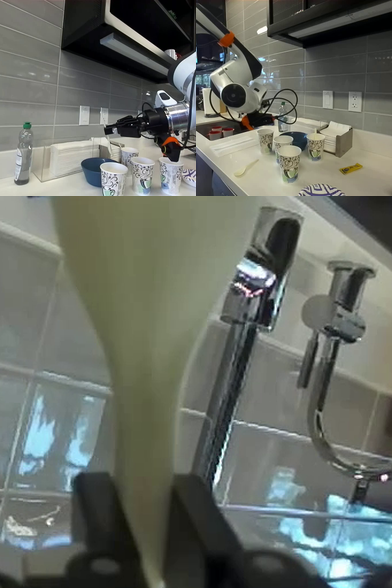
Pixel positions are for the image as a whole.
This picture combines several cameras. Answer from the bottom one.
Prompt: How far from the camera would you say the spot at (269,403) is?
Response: 102.2 cm.

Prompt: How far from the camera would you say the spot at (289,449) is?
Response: 108.7 cm.

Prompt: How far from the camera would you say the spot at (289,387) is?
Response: 104.7 cm.

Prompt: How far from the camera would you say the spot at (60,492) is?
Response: 74.3 cm.

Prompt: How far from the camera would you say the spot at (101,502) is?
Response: 15.3 cm.

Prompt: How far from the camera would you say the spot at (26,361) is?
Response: 67.7 cm.

